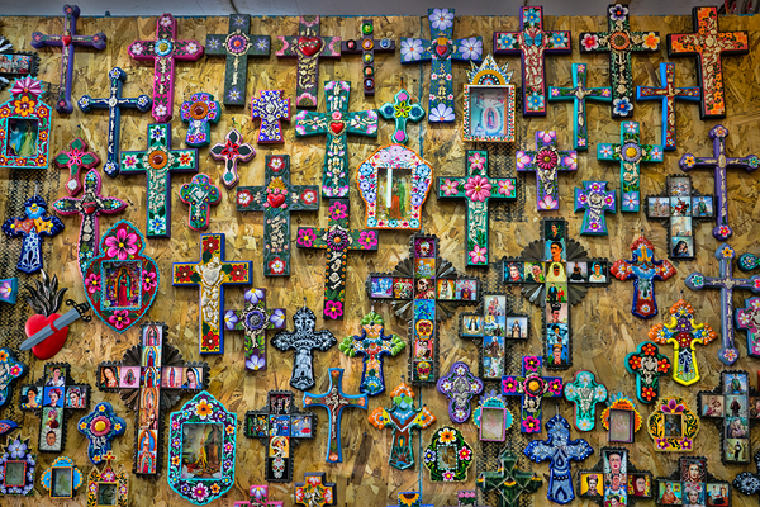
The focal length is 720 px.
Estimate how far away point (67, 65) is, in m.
1.91
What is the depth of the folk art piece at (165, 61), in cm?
191.6
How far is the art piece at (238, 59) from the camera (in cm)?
191.8
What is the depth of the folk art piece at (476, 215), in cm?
187.5
